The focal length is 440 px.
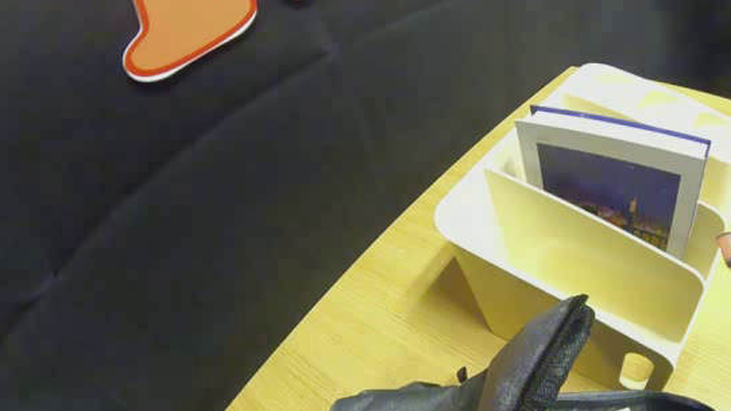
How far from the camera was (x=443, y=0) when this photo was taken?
1.629 feet

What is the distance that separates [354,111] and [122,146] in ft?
0.874

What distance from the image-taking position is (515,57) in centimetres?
67.4

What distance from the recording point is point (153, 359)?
0.396 metres

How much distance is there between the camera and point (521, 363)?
0.438 feet

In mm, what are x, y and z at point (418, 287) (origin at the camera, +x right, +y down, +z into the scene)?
(68, 120, 544)

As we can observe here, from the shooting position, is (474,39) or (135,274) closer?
(135,274)

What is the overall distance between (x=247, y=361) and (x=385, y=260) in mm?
245

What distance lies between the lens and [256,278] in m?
0.483

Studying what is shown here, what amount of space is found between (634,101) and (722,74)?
803 mm

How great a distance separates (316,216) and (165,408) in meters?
0.320

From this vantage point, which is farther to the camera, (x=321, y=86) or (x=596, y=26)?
(x=596, y=26)

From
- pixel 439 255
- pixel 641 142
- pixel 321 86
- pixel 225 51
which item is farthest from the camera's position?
pixel 439 255

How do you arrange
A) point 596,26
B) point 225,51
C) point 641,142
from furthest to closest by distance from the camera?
1. point 596,26
2. point 225,51
3. point 641,142

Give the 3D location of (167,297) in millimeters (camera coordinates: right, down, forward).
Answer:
(-202, 89, 394)

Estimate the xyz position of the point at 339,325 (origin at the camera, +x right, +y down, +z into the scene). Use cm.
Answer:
(-3.8, 17.5, 54.4)

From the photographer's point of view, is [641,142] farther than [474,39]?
No

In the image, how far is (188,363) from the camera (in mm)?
437

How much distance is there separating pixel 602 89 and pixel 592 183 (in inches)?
8.41

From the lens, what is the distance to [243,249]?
453 mm

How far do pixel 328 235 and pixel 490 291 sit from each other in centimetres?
24.0

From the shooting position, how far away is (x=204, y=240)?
409mm

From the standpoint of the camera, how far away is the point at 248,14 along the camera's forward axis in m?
0.340
